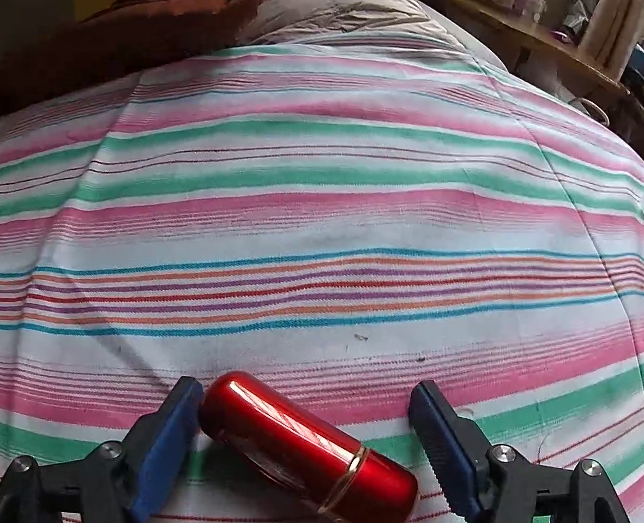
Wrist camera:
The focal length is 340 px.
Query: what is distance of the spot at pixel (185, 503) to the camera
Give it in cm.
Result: ~8.4cm
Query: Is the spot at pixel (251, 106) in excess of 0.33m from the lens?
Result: Nope
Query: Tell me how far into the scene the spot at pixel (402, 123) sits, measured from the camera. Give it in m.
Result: ~0.212m
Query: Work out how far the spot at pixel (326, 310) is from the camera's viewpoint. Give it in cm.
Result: ~13.2cm
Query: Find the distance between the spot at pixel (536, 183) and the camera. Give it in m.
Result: ~0.198m
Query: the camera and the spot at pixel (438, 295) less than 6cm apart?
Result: Nope
